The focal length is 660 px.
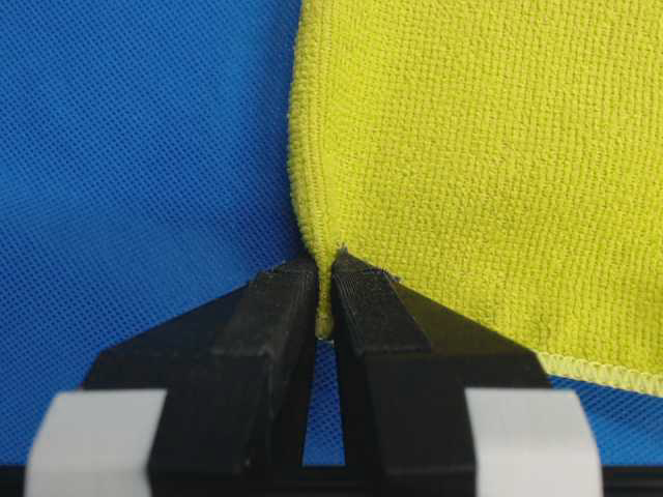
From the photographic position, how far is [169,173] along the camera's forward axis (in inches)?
6.12

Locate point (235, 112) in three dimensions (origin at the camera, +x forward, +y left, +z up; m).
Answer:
(0.156, 0.020, 0.031)

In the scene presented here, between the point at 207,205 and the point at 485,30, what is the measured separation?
83 millimetres

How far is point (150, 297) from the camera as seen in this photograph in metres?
0.15

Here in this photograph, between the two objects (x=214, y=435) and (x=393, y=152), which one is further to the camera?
(x=393, y=152)

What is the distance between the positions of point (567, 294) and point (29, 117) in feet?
0.45

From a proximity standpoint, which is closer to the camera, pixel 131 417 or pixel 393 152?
pixel 131 417

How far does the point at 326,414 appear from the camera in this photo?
0.534ft

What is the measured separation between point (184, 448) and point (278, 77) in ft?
0.36

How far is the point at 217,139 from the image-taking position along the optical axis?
0.16 m

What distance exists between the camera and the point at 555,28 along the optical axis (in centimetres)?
16.6

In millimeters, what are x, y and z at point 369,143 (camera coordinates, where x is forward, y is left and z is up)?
(167, -13, 26)

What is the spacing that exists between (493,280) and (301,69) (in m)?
0.07

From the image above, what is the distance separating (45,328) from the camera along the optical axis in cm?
15.3

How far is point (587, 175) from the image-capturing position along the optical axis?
16.4 cm

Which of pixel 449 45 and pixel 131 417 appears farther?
pixel 449 45

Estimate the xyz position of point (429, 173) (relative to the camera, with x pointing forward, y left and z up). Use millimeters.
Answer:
(165, -28, 18)

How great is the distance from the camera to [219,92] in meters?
0.16

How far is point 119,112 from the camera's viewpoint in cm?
15.7

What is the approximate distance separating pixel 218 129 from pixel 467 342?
0.09 m

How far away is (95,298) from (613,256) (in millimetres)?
126
